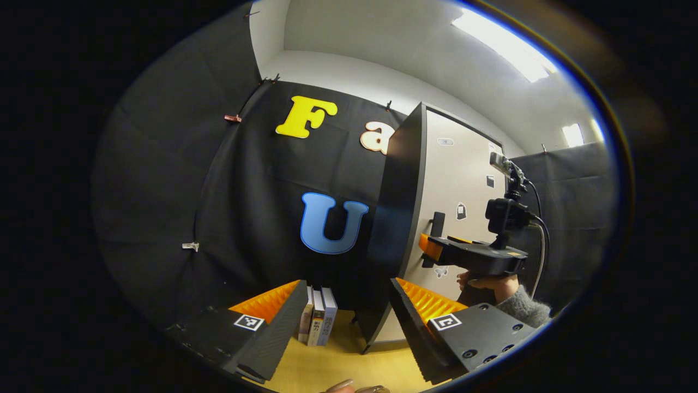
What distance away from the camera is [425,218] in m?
0.384

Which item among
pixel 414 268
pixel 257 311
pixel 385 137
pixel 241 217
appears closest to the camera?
pixel 257 311

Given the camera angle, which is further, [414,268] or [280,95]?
[280,95]

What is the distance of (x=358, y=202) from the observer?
0.856 m

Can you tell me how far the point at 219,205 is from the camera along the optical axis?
2.191 feet

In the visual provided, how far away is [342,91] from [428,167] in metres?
0.995

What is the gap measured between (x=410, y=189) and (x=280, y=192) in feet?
1.949

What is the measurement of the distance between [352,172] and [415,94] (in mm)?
1140

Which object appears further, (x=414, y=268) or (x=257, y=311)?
(x=414, y=268)

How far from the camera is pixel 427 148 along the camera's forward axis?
0.412 meters

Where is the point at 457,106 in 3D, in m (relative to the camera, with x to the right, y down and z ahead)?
(1.128, -1.079, 1.295)

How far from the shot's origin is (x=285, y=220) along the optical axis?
76.7 cm

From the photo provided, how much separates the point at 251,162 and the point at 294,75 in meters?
0.853

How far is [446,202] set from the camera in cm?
39.6

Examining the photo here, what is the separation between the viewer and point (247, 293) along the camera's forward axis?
0.682 m

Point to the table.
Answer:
(349, 365)

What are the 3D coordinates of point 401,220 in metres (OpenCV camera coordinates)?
(0.142, 0.065, 0.440)

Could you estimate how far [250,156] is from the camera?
0.735 metres
